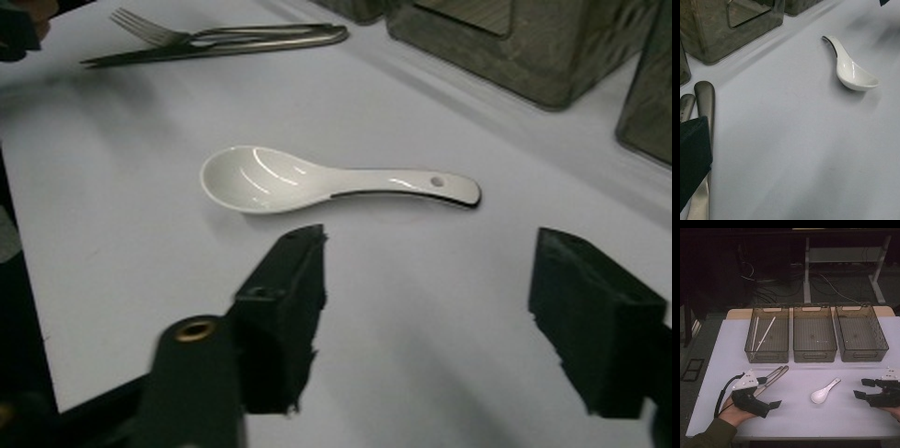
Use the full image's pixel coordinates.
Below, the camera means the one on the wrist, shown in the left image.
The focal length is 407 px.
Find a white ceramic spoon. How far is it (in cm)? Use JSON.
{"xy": [310, 183], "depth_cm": 20.7}
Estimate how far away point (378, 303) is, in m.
0.16
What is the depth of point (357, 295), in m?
0.17
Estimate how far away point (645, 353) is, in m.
0.07
